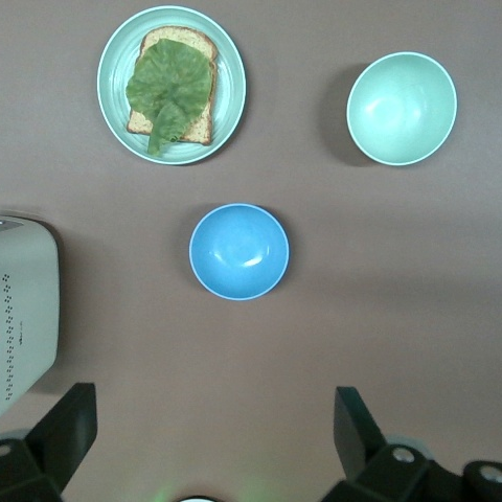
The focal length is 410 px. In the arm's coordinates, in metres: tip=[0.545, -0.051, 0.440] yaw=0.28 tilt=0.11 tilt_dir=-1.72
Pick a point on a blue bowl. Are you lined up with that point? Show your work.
Blue bowl: pixel (240, 246)
Spot straight below the gripper: (247, 243)
Gap right in the picture ≈ -0.012 m
Gap up in the picture ≈ -0.004 m
Picture right, in the arm's axes = (cos(yaw), sin(yaw)) = (cos(0.28), sin(0.28)) = (0.961, 0.276)
Picture up, in the arm's axes = (-sin(yaw), cos(yaw)) = (-0.276, 0.961)
Move = gap right × picture right + gap up × picture up = -0.012 × (0.961, 0.276) + (-0.004) × (-0.276, 0.961) = (-0.010, -0.007) m
Goal = tip + move = (0.545, -0.051) + (-0.010, -0.007) = (0.535, -0.058) m
Distance to move = √((-0.010)² + (-0.007)²) = 0.012 m
Lined up (within 0.02 m)? 0.012 < 0.02, so yes
